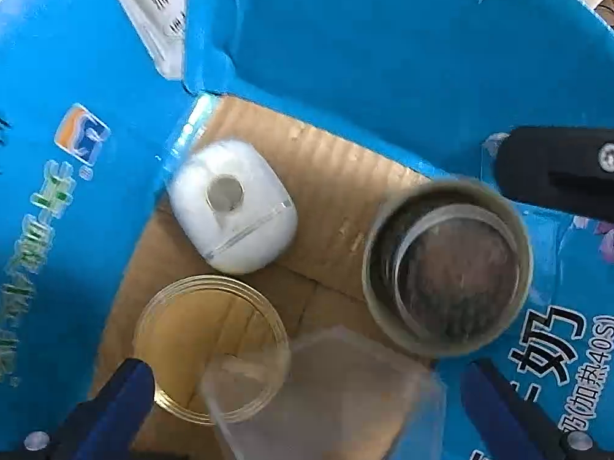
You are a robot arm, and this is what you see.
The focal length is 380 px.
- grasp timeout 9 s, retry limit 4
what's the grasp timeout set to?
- 9 s
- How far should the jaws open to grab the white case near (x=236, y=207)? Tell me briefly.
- About 4.4 centimetres across.
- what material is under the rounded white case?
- Cardboard
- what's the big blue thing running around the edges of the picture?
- Box
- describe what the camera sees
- A blue printed box with a brown cardboard bottom holds a rounded white case, a clear round piece, a round open metallic container and a translucent plastic piece, with dark gripper parts at the edges.
